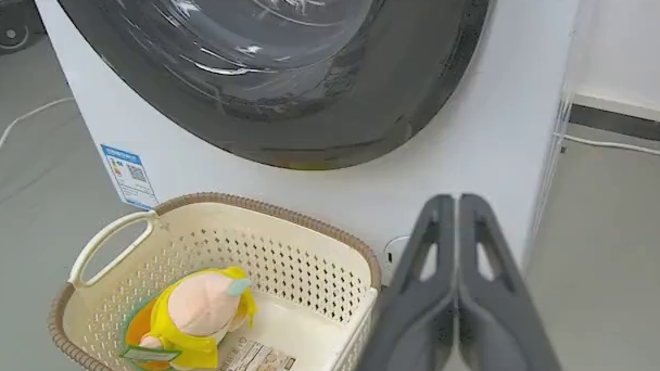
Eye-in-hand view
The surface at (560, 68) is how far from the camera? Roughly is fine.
The surface at (560, 68) sits about 0.41 m away.
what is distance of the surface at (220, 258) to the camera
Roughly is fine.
0.74 m from the camera.
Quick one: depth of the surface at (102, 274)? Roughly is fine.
Somewhere near 0.64 m.
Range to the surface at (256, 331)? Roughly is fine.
0.71 m.
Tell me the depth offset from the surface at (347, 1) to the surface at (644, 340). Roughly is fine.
That's about 0.12 m.
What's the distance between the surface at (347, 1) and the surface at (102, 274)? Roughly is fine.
Best guess: 0.40 m.
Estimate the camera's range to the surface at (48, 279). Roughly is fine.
Depth: 0.84 m.
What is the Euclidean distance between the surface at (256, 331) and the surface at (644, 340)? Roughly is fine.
I get 0.50 m.
